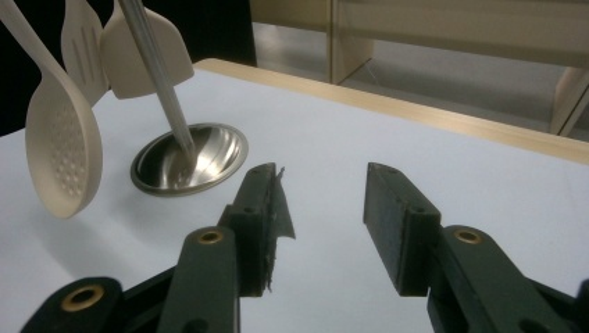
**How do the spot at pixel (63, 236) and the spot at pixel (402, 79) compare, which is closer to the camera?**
spot at pixel (63, 236)

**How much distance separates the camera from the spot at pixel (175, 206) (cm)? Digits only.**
32.5

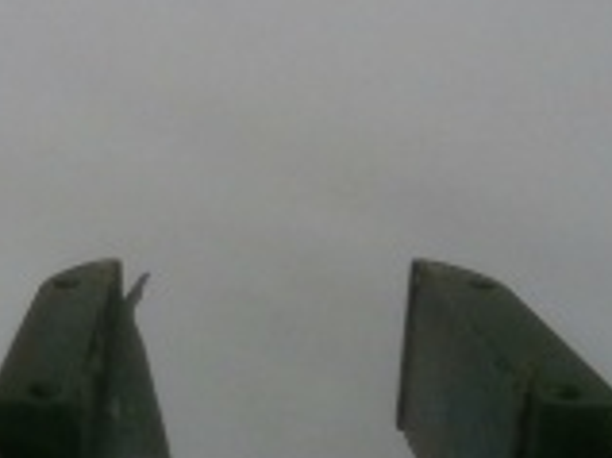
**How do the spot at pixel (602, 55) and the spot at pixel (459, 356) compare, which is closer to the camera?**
spot at pixel (459, 356)

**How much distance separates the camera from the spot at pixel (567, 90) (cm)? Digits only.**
22.8

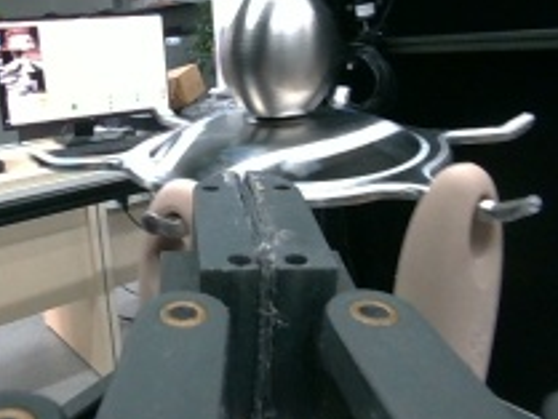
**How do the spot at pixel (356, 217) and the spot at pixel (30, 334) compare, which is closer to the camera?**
spot at pixel (356, 217)

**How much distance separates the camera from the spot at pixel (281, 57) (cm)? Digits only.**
14.9

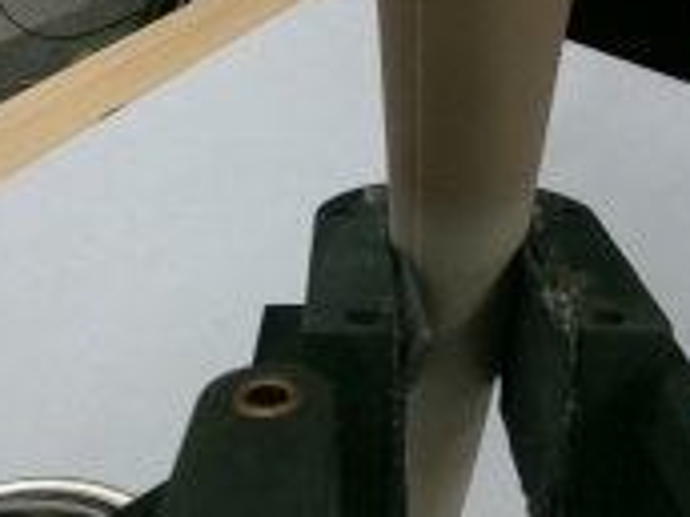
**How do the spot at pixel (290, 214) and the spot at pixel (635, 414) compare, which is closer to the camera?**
spot at pixel (635, 414)

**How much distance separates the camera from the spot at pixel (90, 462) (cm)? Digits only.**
34.7

